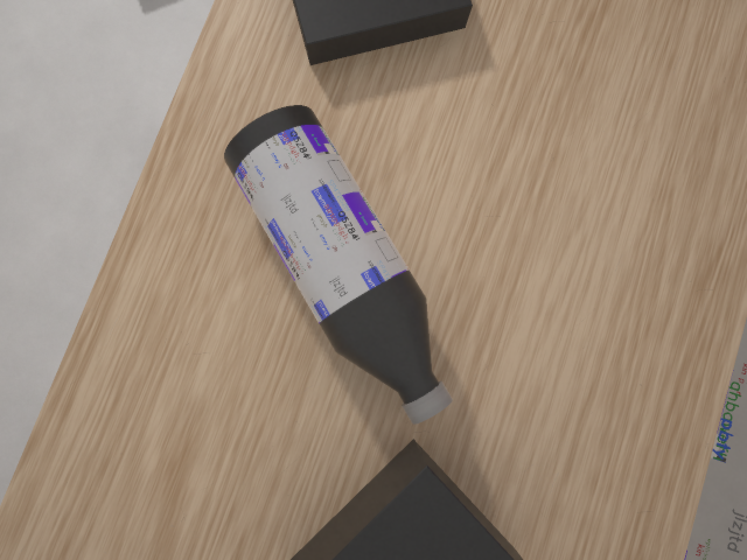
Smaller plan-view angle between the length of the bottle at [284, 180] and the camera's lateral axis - 59°
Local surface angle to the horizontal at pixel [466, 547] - 0°
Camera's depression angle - 83°
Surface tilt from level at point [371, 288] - 8°
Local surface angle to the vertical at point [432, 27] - 0°
